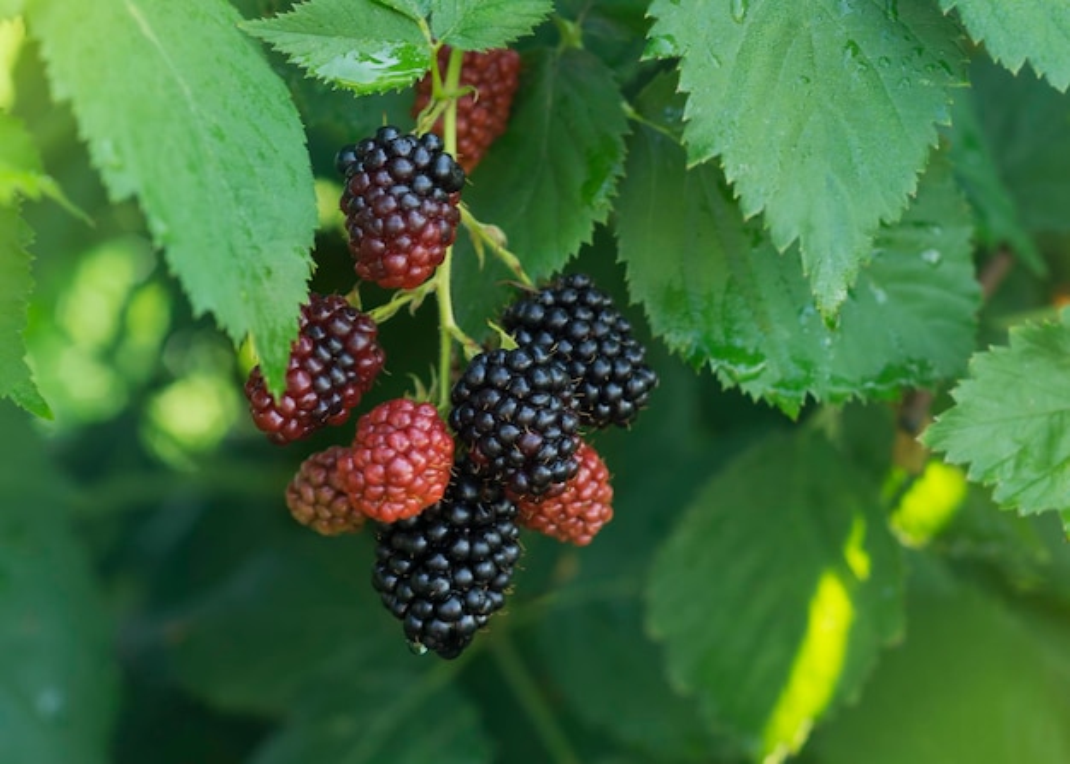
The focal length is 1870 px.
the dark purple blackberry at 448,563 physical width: 2.0 centimetres.
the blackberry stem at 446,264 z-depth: 26.6 centimetres.
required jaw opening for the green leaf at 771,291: 5.7 centimetres.
